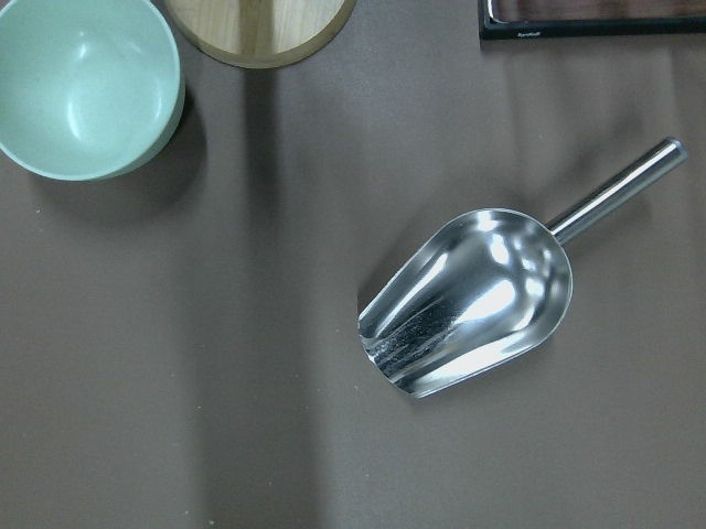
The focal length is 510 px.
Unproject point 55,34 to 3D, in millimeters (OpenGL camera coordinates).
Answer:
(-209, 160, -355)

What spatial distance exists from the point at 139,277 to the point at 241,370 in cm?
10.2

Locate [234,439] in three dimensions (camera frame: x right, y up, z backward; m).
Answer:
(-0.087, -0.127, -0.368)

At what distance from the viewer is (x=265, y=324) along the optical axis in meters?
0.37

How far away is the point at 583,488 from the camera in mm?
357

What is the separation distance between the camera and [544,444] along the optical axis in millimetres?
360

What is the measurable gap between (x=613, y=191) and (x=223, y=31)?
289 mm

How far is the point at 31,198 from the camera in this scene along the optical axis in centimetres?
38.1

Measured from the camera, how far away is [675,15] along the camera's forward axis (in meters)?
0.36

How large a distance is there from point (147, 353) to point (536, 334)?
273mm

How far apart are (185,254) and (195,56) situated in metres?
0.15

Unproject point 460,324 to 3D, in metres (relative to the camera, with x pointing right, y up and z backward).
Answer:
(0.072, -0.042, -0.348)

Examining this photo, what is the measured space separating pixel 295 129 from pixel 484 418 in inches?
9.82

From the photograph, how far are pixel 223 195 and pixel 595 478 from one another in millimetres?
334

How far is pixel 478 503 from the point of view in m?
0.36

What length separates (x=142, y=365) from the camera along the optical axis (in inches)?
14.67

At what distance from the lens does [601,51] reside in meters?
0.37

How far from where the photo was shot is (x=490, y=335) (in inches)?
13.58
